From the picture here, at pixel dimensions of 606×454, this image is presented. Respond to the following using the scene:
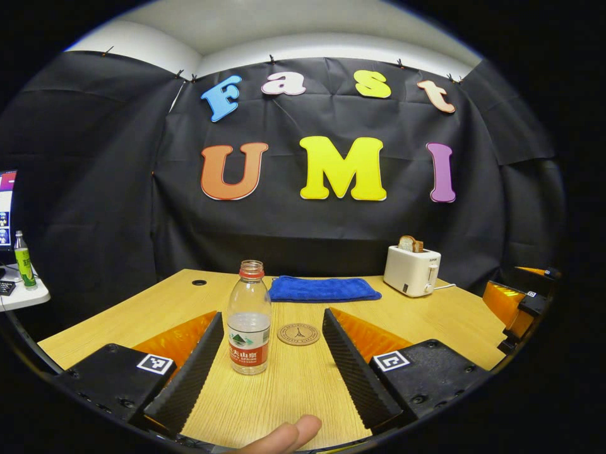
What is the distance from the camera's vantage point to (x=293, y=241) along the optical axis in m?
0.72

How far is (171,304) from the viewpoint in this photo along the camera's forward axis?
39.9cm

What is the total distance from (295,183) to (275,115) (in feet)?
1.26

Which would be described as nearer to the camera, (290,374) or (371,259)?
(290,374)

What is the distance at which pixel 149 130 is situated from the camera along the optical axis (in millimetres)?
640

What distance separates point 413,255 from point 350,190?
0.35 m

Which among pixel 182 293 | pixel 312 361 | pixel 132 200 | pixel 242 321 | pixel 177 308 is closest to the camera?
pixel 242 321

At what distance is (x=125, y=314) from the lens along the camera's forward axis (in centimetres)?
28.6

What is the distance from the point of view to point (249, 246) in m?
0.73

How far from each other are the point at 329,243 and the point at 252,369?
56.0 centimetres

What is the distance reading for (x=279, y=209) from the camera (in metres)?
0.72

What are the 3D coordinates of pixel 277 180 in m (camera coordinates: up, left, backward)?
(0.198, 0.092, -0.733)

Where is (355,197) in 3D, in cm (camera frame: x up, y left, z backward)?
(12.5, -19.4, -72.3)

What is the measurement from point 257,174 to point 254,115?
1.132ft

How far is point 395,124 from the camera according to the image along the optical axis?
717 mm

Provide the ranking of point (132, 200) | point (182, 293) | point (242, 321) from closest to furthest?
point (242, 321) → point (182, 293) → point (132, 200)

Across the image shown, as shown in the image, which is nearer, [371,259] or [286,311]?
[286,311]

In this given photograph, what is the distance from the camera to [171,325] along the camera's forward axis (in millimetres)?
308

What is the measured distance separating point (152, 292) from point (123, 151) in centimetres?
67.8

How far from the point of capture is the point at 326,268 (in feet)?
2.42

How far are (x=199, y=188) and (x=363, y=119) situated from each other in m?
0.78

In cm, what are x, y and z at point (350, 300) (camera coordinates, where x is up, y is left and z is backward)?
(-23.1, -13.9, -52.3)

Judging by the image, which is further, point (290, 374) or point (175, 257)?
point (175, 257)
